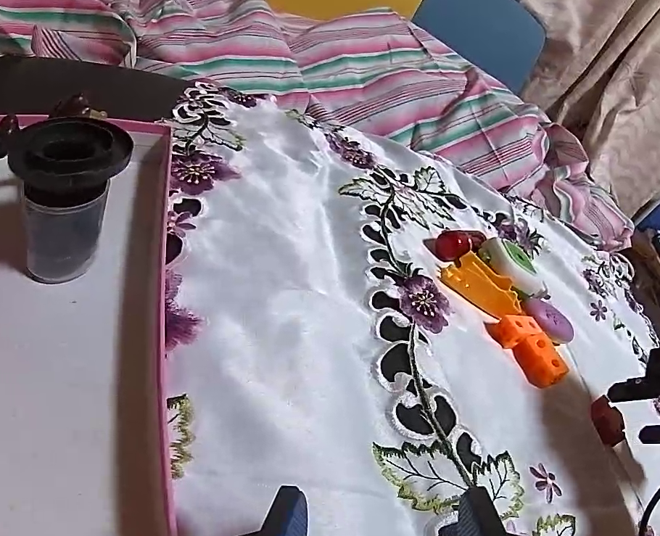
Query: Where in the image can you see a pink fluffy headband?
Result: I'd need a view that shows the pink fluffy headband, and this one doesn't.
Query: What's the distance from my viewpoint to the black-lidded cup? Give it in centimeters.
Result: Looks like 16.7cm.
